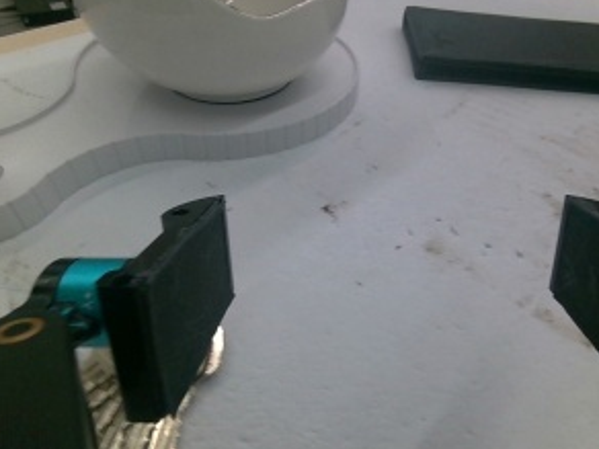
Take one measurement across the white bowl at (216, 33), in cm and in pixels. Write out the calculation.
True size ~ 11.1 cm
Edge pixels: (97, 36), (333, 36)
Size in pixels = 333 - 97 = 236 px
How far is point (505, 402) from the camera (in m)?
0.143
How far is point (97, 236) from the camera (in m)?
0.177
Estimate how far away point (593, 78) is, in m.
0.320
